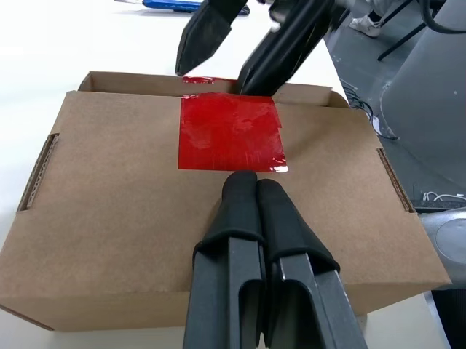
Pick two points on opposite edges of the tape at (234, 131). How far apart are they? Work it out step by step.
True span ≈ 4.7 cm
Endpoints: (179, 130), (280, 133)
Span in pixels = √((280 - 179)² + (133 - 130)²) = 101 px
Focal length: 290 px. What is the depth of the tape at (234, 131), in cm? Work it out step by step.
Depth = focal length · true span / span in pixels = 290 · 4.7 / 101 = 13.5 cm
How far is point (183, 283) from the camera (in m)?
0.086
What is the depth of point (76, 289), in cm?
8.2
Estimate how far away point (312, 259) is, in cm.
6.4
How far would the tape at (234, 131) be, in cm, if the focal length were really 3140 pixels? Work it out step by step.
Depth = focal length · true span / span in pixels = 3140 · 4.7 / 101 = 146.1 cm
